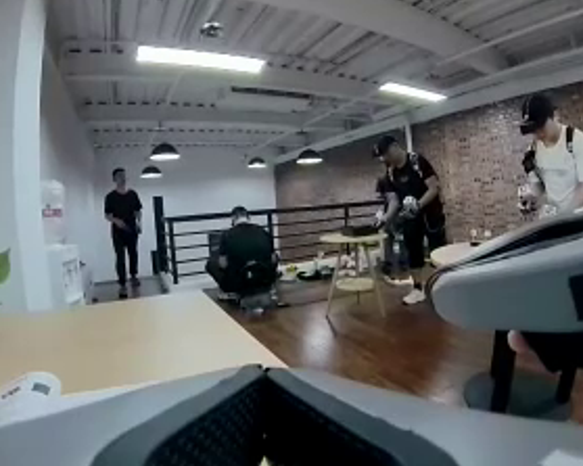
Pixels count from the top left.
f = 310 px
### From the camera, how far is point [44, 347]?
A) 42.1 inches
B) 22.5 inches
B) 22.5 inches

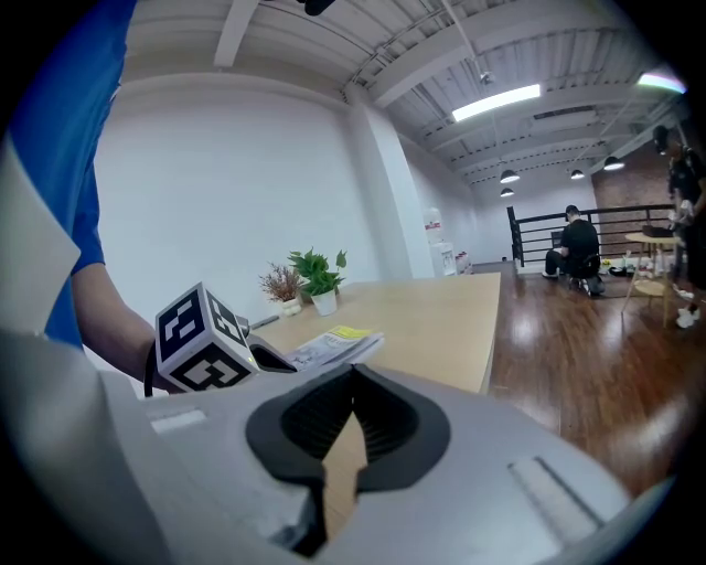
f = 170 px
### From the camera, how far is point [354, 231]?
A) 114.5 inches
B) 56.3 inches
B) 56.3 inches

